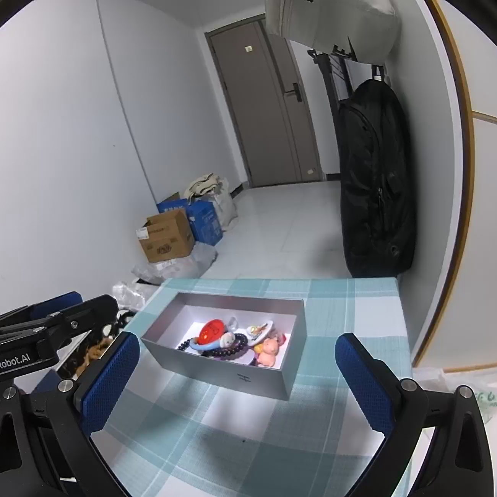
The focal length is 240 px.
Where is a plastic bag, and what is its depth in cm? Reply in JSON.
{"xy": [193, 266], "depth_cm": 123.4}
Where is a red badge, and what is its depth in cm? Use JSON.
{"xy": [214, 328], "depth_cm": 29.6}
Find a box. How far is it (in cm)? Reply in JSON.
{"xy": [184, 316], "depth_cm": 34.6}
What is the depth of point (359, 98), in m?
0.327
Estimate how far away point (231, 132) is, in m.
2.294
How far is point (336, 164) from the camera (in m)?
2.125
